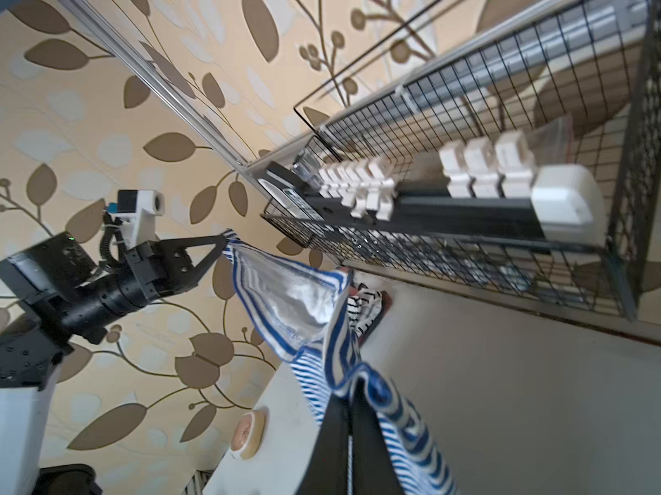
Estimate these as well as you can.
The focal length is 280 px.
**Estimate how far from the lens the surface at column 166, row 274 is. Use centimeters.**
41.0 centimeters.

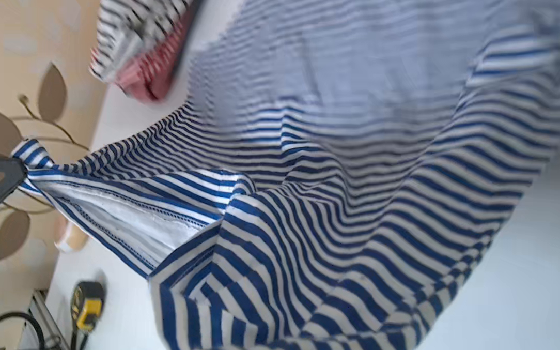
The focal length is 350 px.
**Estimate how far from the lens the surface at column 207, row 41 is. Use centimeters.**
48.3 centimeters.

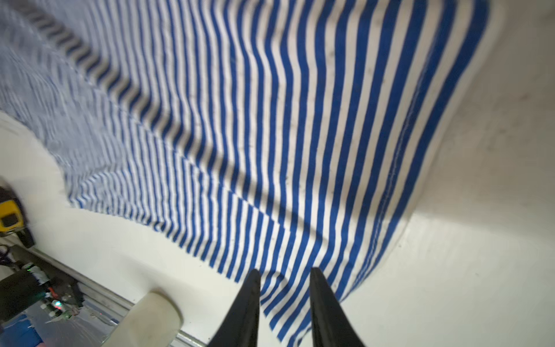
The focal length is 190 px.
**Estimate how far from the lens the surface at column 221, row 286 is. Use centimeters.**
19.6 centimeters.

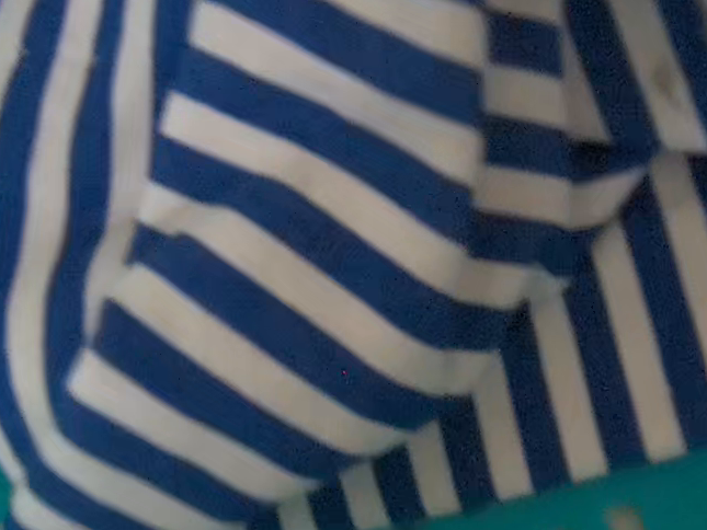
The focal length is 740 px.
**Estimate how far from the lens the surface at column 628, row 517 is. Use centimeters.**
9.4 centimeters.

